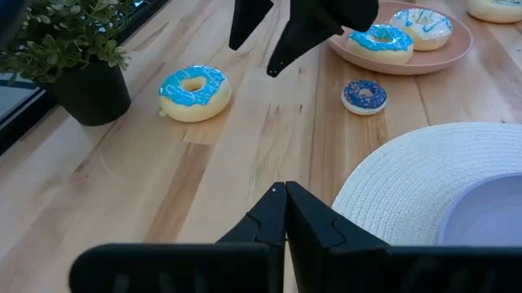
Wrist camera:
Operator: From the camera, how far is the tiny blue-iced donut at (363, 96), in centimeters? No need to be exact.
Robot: 29
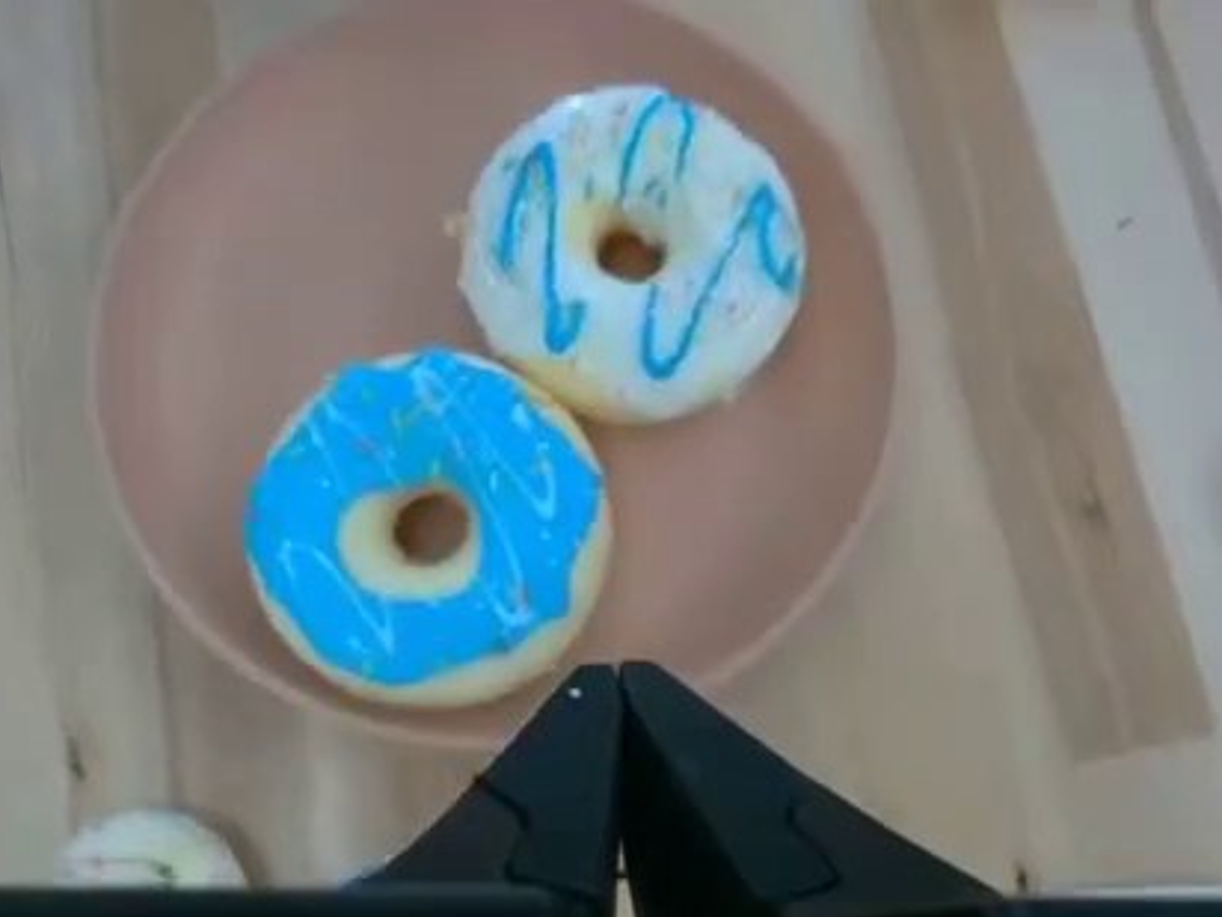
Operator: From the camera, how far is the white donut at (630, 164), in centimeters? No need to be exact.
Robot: 22
